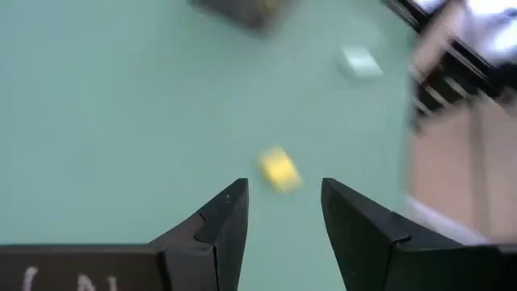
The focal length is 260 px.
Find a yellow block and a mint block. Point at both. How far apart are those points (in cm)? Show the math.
Yellow block: pixel (279, 170), depth ≈ 27.0 cm
Mint block: pixel (357, 60), depth ≈ 40.5 cm
Offset in the image plane ≈ 20.7 cm
Depth offset = 40.5 − 27.0 = 13.5 cm
Distance = √(offset in the image plane² + depth offset²) = √(20.7² + 13.5²) = 24.7 cm
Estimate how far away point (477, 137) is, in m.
1.998
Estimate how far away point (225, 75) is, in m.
0.299
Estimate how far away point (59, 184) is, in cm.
20.4
